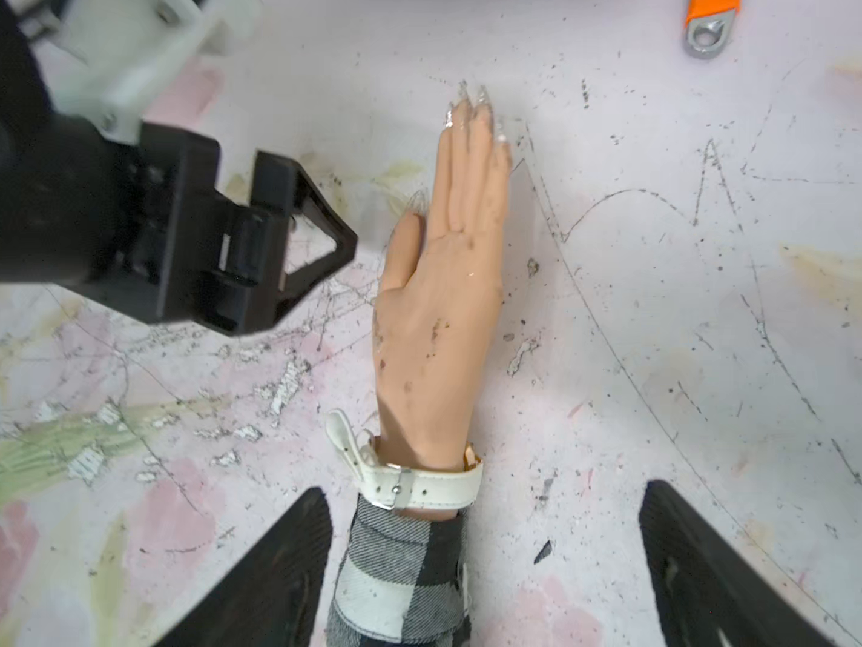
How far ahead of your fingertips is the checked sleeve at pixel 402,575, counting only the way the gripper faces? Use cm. 3.8cm
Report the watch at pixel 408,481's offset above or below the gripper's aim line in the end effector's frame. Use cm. down by 6.7cm
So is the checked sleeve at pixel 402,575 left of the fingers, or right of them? left
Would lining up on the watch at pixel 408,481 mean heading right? no
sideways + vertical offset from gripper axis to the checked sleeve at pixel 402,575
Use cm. left by 3.4cm and down by 9.4cm
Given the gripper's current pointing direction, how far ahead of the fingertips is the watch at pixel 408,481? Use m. 0.060m
